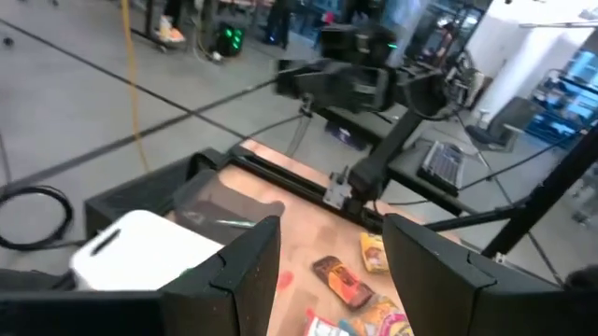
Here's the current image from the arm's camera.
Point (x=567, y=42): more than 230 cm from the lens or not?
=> Yes
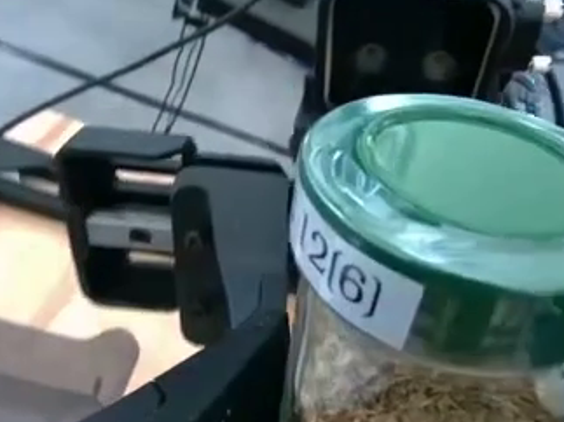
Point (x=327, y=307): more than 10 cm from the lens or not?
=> No
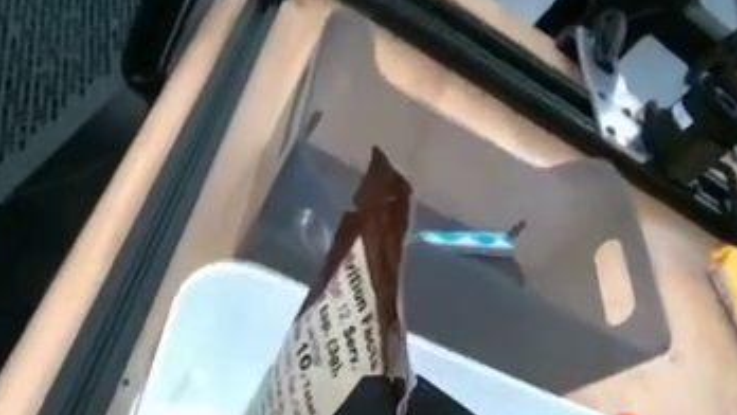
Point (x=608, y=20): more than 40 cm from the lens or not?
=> Yes
